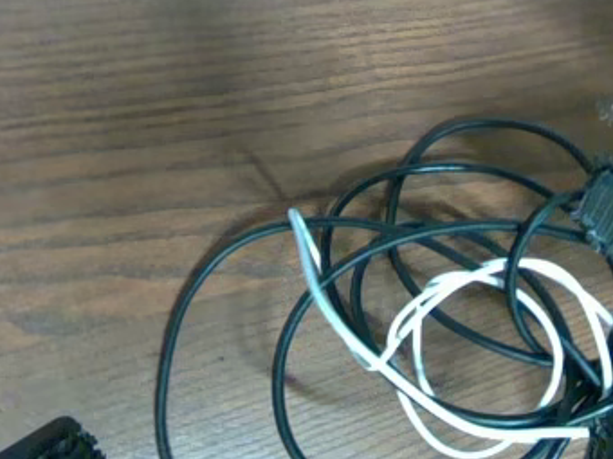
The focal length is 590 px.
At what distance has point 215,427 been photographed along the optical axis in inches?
9.58

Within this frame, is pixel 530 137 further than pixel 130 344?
Yes

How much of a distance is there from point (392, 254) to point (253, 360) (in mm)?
80

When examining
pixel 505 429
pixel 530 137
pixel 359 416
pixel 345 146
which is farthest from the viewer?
pixel 530 137

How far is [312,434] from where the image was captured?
0.251m

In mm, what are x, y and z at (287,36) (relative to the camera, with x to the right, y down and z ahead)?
(-9, -93, 286)

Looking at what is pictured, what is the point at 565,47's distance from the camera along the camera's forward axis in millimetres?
323

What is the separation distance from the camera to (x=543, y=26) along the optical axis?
322 millimetres

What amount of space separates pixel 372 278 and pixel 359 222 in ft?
0.092

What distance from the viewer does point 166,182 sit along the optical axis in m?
0.259

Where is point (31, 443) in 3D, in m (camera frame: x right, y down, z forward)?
(-0.038, 0.030, 0.083)

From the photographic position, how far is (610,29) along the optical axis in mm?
333

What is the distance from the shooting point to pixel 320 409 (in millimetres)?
254

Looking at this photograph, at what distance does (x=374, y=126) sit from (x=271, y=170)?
0.056 meters

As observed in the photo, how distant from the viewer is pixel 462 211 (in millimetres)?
288

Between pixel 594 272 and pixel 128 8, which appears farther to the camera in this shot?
pixel 594 272

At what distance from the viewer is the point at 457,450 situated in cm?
26.3

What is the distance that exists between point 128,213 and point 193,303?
0.154 feet

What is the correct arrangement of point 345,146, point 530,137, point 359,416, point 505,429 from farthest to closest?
1. point 530,137
2. point 345,146
3. point 359,416
4. point 505,429

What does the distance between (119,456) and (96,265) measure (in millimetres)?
77

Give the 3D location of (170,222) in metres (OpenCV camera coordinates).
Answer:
(-0.058, -0.003, 0.256)

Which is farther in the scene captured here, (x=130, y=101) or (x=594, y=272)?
(x=594, y=272)
